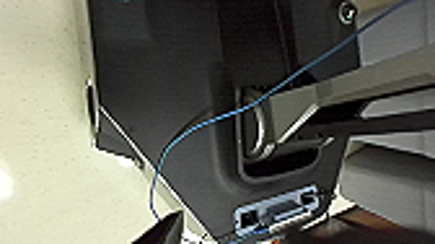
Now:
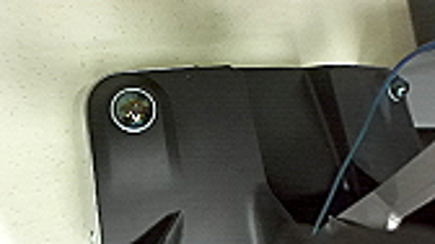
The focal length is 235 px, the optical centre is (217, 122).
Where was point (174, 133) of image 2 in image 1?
[153, 9]
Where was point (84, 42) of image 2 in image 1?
out of view
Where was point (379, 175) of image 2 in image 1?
[319, 79]
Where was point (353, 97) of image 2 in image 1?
[307, 13]
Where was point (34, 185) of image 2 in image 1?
[38, 70]
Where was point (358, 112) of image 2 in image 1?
[310, 27]
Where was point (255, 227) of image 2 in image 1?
[210, 88]
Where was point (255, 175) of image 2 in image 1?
[214, 52]
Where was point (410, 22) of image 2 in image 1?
out of view
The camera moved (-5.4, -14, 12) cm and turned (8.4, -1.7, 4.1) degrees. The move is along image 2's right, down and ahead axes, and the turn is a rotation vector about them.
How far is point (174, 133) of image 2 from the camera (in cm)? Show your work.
Same point in image 1: (153, 9)
Lens distortion: small
With the camera's turn undone = (153, 9) rotated by (-8.4, 1.7, -4.1) degrees = (157, 54)
Disparity in y = 54 - 133 = -79 px
Pixels from centre = 54 - 122 = -68 px
Depth = (focal length × move down - pixels from centre × move ahead) / disparity = (235 × (-14) - (-68) × 12) / (-79) = (-3290 - (-816)) / (-79) = -2474 / (-79) = 31.3 cm
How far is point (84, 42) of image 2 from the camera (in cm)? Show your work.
Same point in image 1: out of view, so can't triangulate
Depth by eye ≈ 53.9 cm
